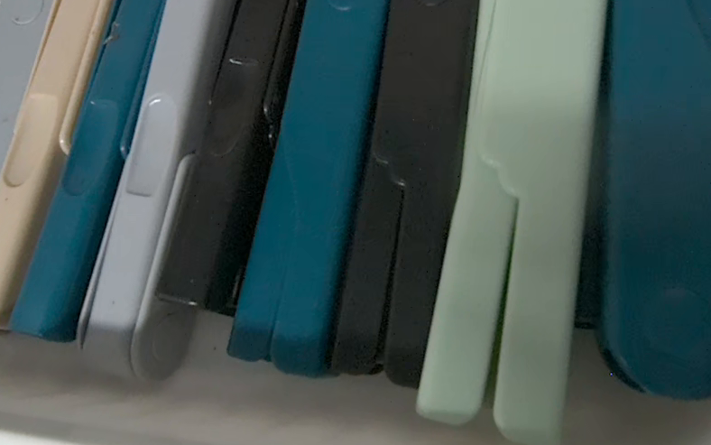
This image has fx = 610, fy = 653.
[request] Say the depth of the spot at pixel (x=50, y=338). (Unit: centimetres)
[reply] Approx. 21.8cm
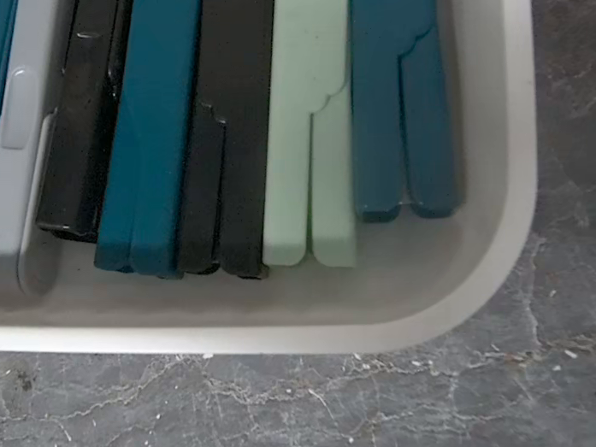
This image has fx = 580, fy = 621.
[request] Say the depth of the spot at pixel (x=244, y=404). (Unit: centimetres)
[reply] Approx. 24.6cm
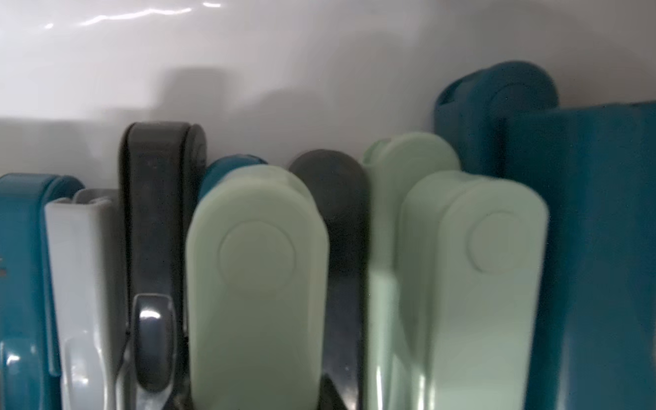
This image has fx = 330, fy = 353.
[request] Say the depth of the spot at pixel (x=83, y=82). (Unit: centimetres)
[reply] Approx. 11.5cm
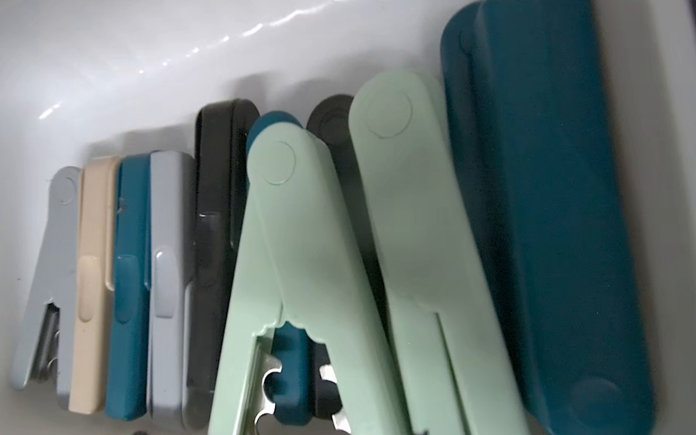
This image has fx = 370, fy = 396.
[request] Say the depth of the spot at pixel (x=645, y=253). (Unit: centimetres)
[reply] Approx. 12.3cm
